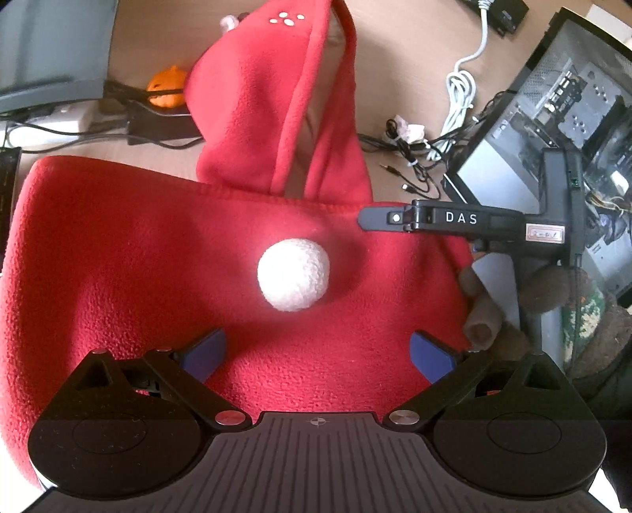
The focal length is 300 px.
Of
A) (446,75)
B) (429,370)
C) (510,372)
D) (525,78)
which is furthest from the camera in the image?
(446,75)

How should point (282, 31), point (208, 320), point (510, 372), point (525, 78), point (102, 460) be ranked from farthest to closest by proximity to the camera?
point (525, 78) > point (282, 31) > point (208, 320) > point (510, 372) > point (102, 460)

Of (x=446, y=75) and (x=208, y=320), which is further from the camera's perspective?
(x=446, y=75)

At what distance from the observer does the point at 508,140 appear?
0.367m

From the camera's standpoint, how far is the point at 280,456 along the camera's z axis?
0.049m

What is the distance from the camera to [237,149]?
19.9 centimetres

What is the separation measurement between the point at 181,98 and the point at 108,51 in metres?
0.129

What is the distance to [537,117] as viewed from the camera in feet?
1.022

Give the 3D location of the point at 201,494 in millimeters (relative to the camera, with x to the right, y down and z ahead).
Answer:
(-20, 40, 37)

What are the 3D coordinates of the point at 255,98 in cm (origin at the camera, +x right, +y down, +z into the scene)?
(-4.2, -11.5, 18.5)

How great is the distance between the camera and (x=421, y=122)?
43.3 centimetres

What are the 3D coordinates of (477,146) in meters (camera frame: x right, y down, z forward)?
(0.258, -0.183, 0.399)

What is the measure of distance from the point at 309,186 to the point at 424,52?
0.963ft

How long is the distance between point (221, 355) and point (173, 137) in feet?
0.845

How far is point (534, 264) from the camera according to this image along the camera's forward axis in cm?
16.4

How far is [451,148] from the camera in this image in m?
0.452

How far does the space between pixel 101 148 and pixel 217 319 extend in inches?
9.75

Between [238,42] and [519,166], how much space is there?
419 mm

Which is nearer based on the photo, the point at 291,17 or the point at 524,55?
the point at 291,17

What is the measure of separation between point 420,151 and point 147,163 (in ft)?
1.301

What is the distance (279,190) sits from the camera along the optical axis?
0.231 m

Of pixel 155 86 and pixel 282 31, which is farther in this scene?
pixel 155 86

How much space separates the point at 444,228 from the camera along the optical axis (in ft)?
0.554
